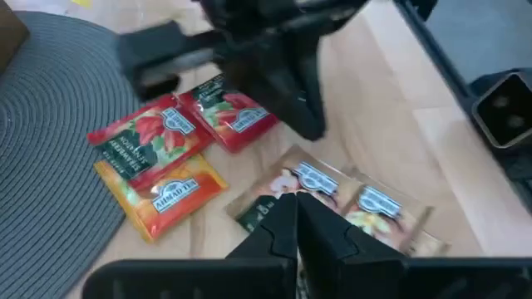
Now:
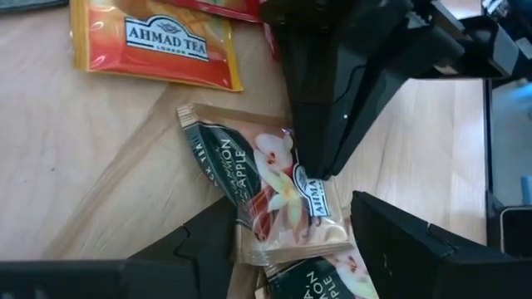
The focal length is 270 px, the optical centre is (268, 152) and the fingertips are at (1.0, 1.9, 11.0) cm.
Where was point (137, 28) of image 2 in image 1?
[158, 201]
